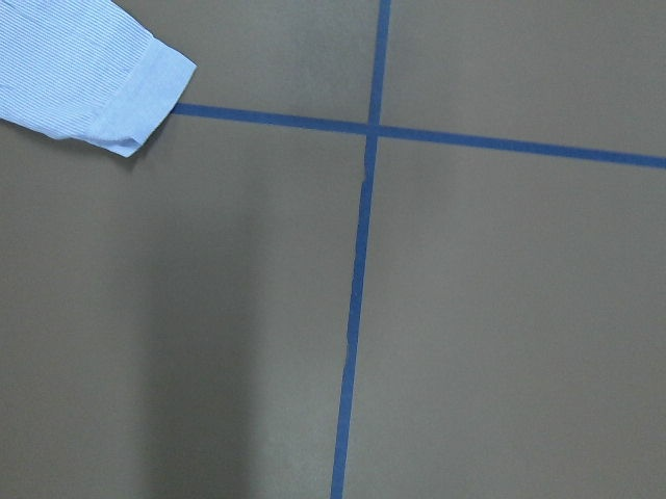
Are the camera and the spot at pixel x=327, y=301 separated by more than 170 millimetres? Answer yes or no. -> Yes.
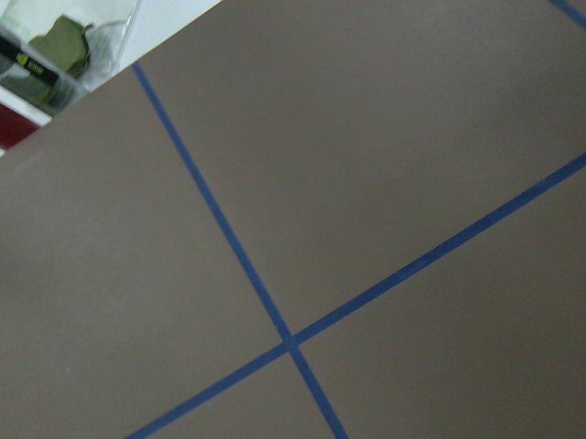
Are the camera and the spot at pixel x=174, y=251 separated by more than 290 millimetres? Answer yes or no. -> Yes.
